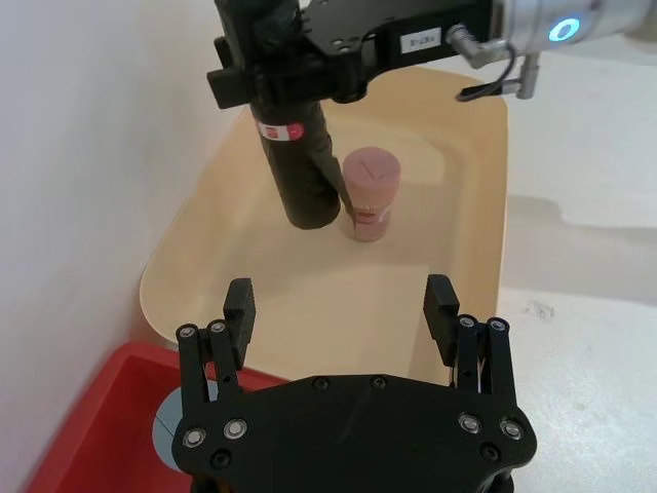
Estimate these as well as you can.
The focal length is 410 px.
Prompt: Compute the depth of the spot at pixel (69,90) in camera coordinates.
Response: 205 mm.

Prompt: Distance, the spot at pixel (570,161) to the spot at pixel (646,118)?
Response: 142 mm.

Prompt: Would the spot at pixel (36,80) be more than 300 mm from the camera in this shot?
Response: Nope.

